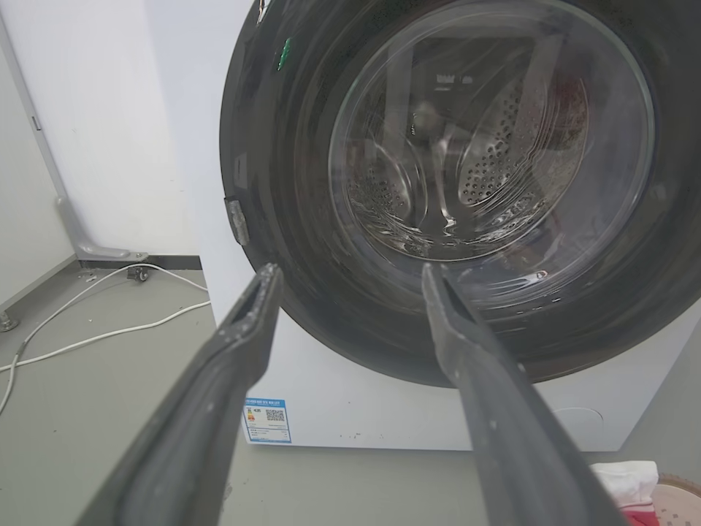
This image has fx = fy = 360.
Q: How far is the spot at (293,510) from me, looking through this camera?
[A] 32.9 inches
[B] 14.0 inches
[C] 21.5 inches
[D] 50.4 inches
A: C
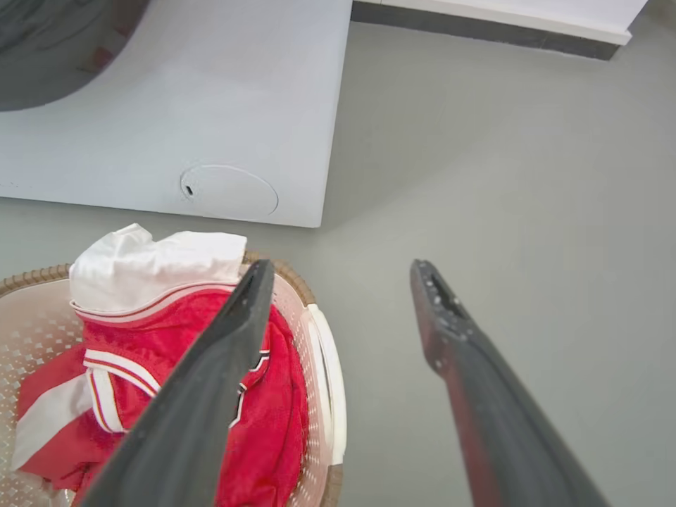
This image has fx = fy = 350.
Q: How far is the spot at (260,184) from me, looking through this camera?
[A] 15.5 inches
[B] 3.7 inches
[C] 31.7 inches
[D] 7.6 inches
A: A
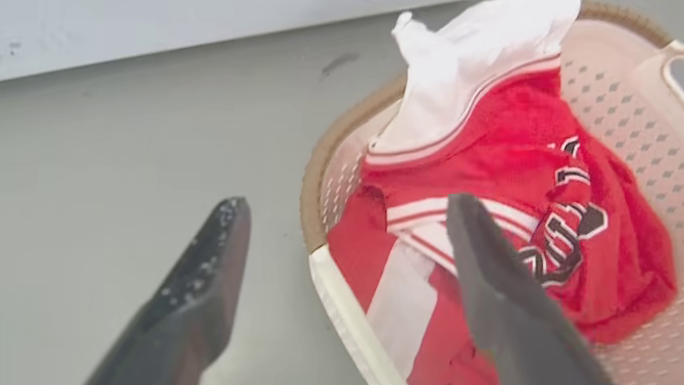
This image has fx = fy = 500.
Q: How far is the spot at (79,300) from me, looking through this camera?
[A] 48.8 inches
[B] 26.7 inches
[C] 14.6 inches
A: C
